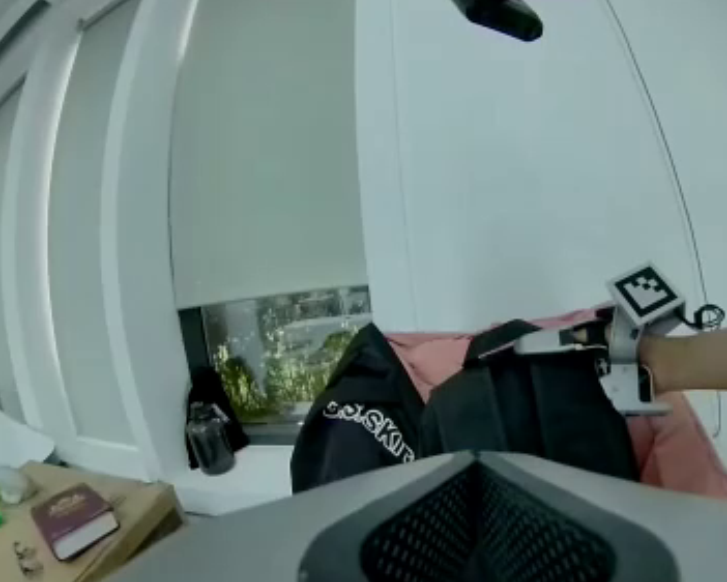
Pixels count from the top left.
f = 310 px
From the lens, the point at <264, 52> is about 1.013m away.
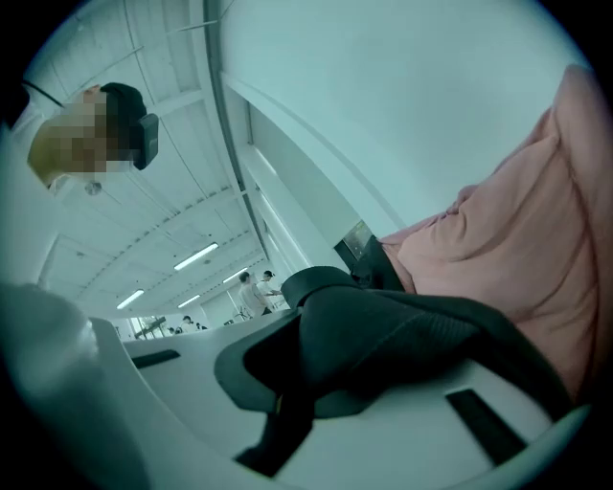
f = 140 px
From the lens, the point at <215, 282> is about 5.065m away.
